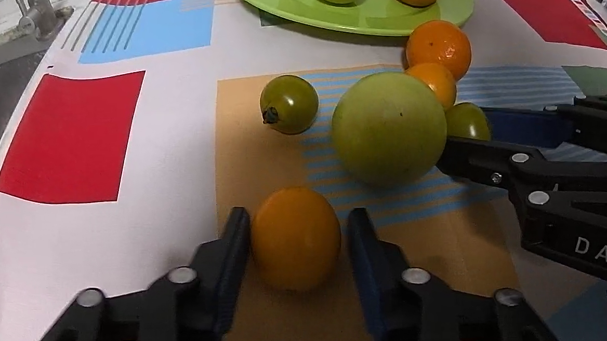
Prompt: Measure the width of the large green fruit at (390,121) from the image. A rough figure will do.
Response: 5 cm

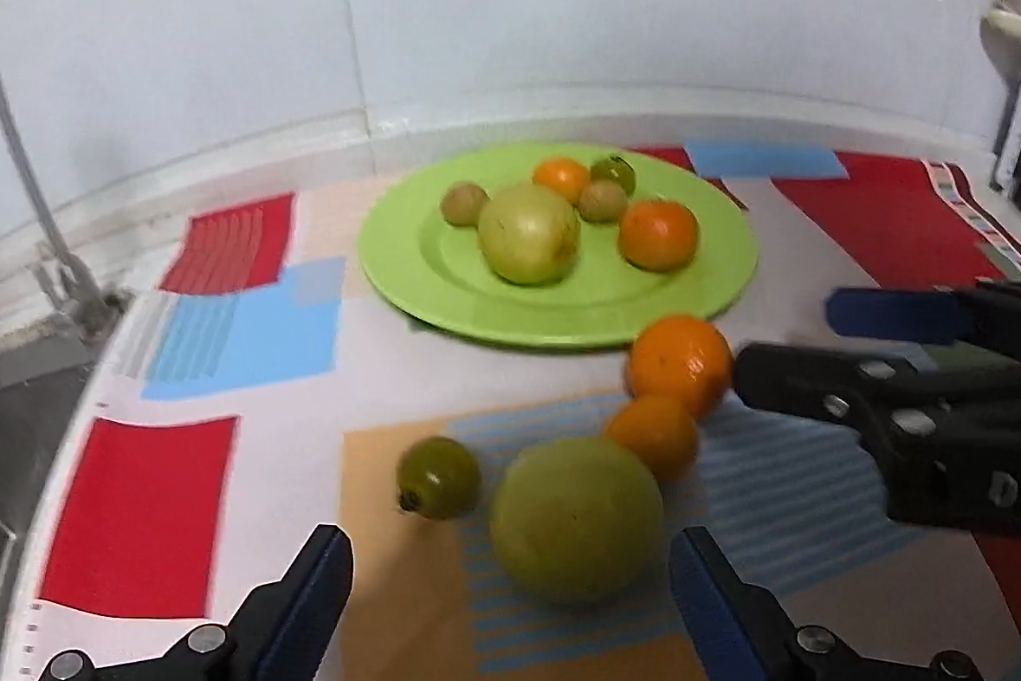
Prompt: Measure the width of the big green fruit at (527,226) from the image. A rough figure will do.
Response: 5 cm

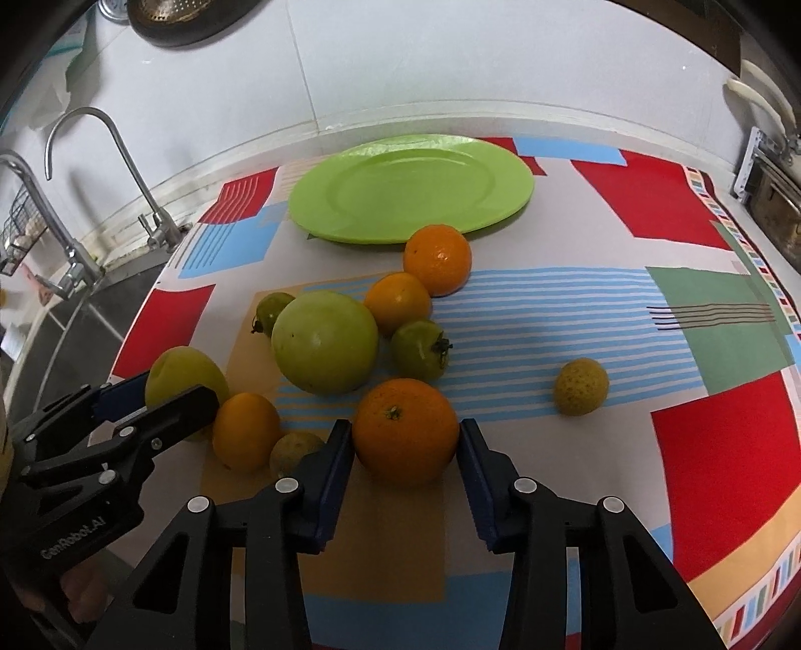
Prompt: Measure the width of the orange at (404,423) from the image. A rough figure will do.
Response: 4 cm

